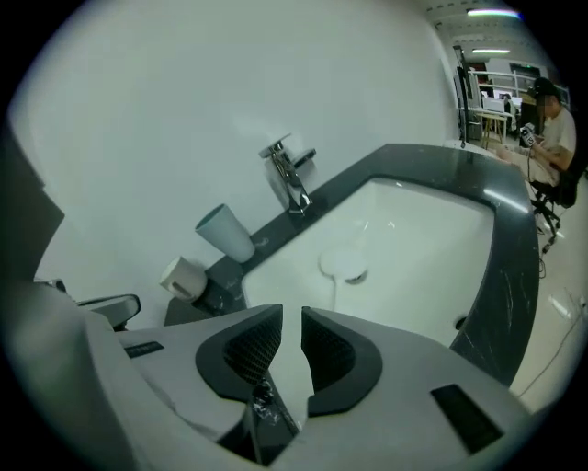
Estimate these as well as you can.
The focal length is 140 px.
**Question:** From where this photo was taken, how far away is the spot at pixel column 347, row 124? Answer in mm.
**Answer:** It's 434 mm away.

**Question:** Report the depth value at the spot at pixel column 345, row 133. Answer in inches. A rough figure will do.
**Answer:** 18 in.

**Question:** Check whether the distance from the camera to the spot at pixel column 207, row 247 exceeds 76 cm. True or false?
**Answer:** False

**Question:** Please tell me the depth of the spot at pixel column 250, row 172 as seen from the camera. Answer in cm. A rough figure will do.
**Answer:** The camera is 36 cm from the spot at pixel column 250, row 172.

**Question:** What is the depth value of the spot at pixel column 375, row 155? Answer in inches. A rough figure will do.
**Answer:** The spot at pixel column 375, row 155 sits about 20 in away.

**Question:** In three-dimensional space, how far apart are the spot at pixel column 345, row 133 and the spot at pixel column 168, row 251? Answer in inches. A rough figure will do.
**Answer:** Best guess: 29 in.

